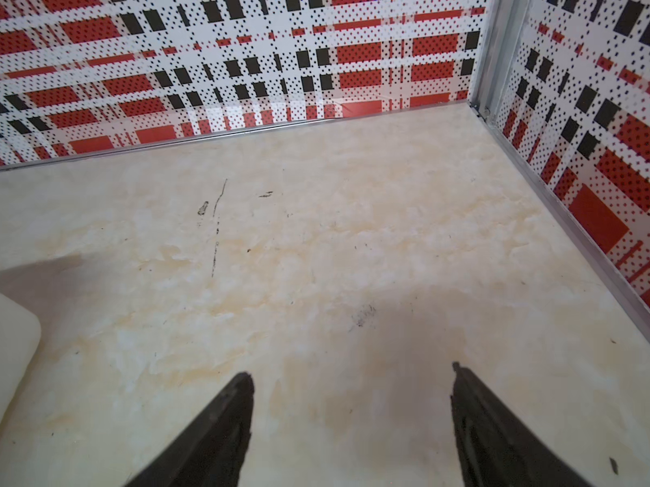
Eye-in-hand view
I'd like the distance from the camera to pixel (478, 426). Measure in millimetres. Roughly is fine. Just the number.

75

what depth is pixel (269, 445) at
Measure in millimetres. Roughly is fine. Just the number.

187

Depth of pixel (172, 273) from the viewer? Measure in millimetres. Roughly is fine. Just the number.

290

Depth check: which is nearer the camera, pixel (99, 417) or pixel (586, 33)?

pixel (99, 417)

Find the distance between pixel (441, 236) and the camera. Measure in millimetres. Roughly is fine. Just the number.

261

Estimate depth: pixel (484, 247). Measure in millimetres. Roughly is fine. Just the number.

246

